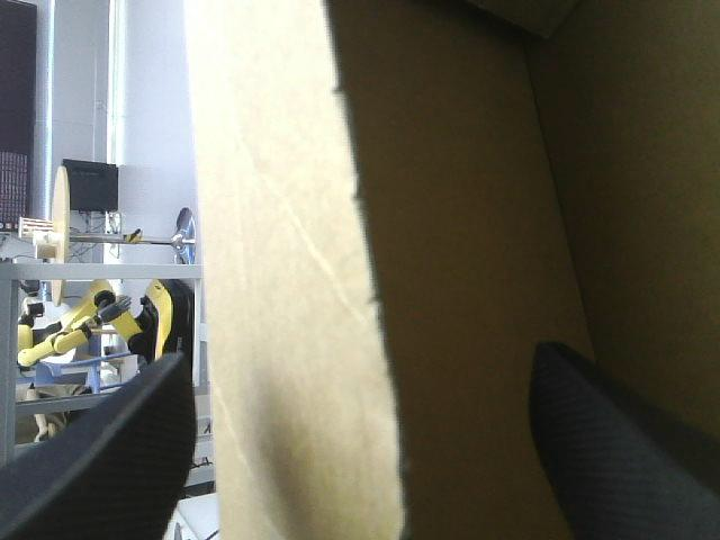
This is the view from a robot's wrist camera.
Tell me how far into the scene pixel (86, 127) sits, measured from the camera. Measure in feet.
14
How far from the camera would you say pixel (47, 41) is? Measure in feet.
14
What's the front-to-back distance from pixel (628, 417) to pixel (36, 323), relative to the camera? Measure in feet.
11
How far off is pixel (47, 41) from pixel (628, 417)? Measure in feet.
16
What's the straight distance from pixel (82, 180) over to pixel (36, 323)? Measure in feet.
4
